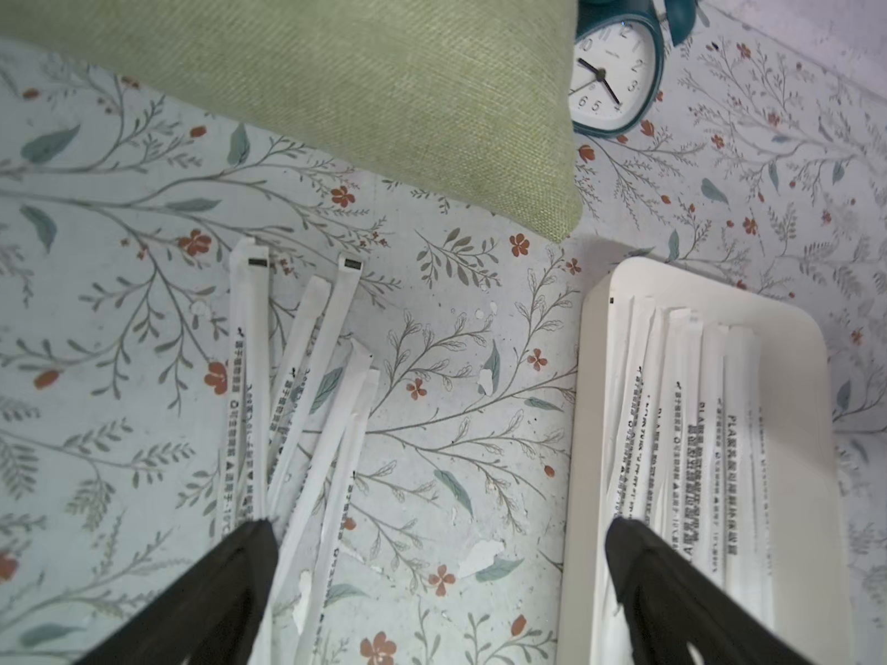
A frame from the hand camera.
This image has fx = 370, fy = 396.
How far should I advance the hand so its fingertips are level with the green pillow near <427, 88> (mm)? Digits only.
129

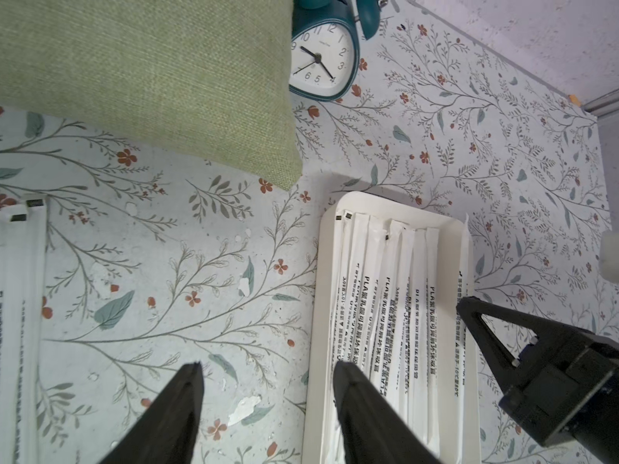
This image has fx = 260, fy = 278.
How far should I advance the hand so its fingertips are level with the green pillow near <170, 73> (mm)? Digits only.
103

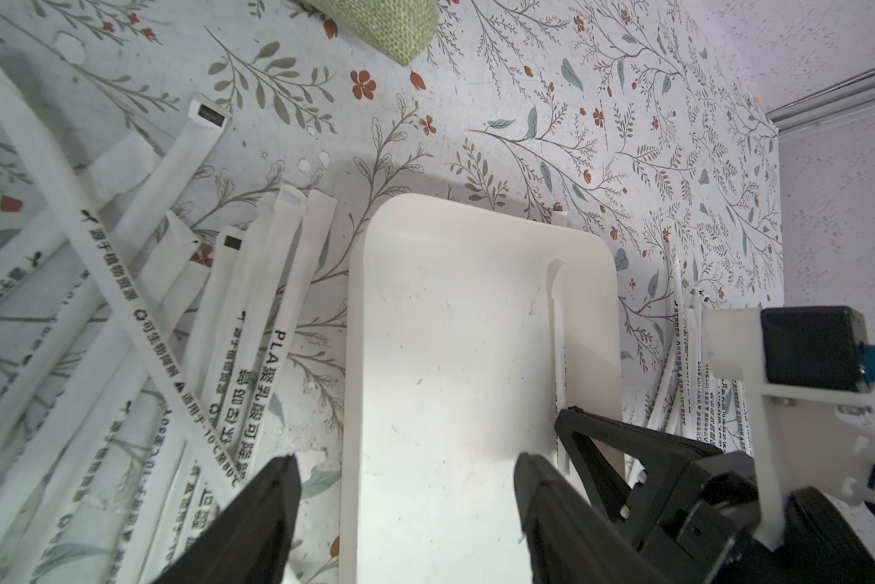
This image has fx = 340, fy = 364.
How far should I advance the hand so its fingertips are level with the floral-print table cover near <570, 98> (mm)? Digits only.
265

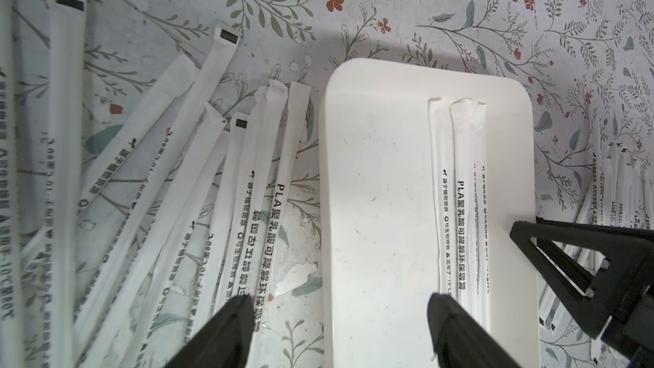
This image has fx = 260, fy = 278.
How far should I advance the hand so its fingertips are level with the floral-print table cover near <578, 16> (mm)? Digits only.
295

